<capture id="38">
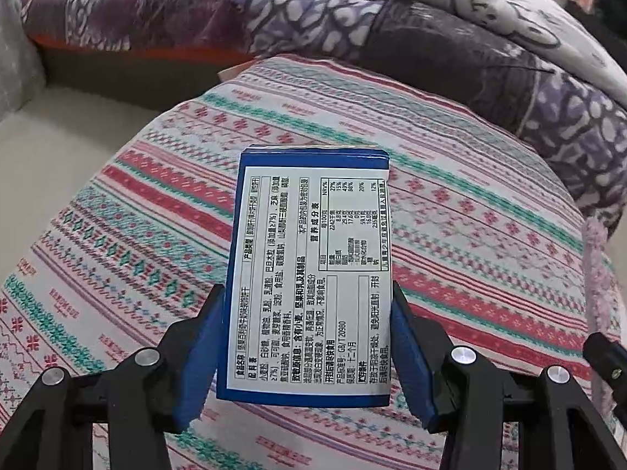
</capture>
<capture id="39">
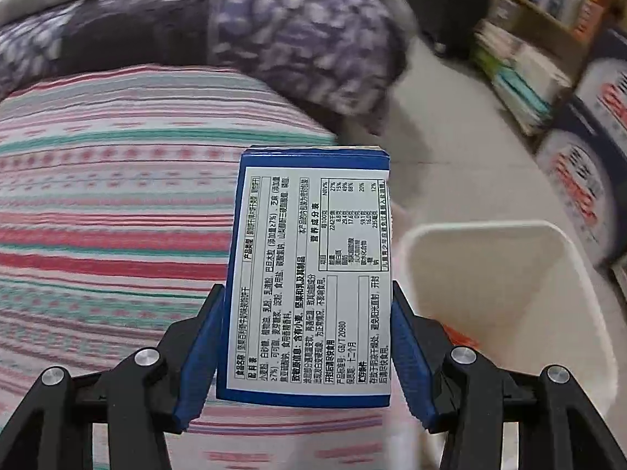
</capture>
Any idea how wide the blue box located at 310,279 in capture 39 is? 55 millimeters.
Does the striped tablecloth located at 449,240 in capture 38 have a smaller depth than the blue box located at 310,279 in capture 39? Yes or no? No.
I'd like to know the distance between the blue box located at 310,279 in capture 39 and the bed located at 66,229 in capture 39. 264 millimeters.
